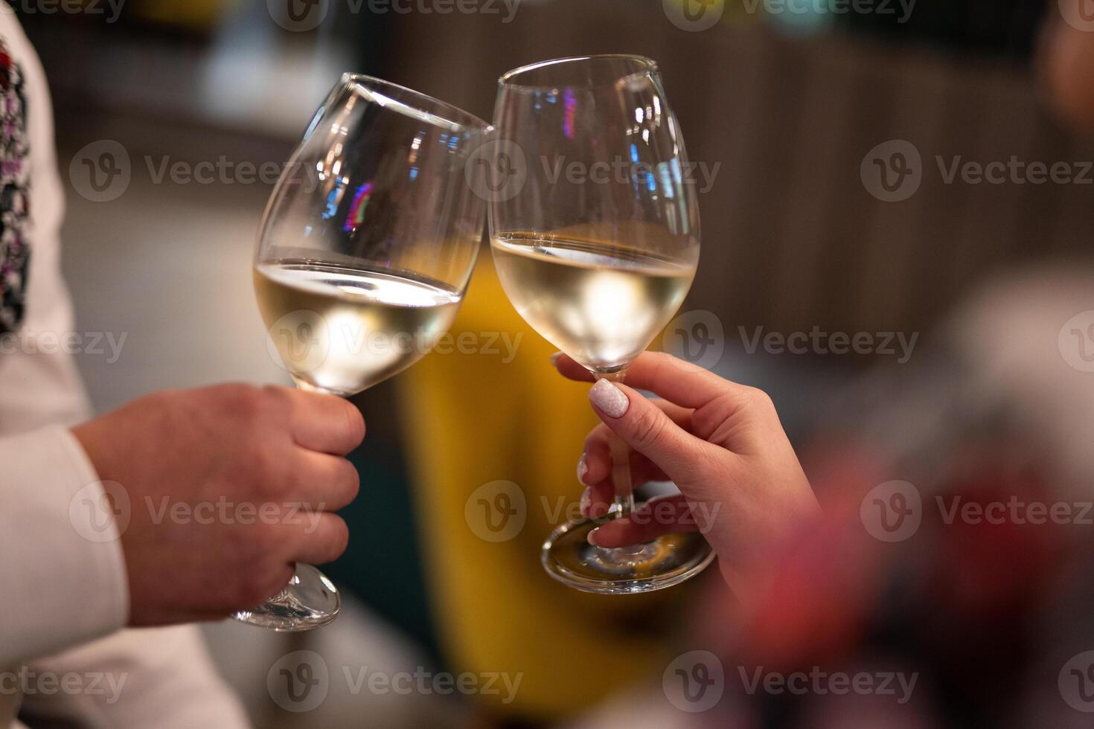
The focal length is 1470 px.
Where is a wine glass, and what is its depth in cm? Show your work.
Pixel: (362, 261)
Opposite edges: (283, 628), (402, 86)
Apparent size = √((402 - 283)² + (628 - 86)²) = 555 px
Real size ≈ 21.5 cm
Distance from the camera = focal length · real size / apparent size = 1470 · 21.5 / 555 = 56.9 cm
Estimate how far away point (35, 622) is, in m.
0.51
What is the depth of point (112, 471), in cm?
51.9
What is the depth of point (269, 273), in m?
0.56
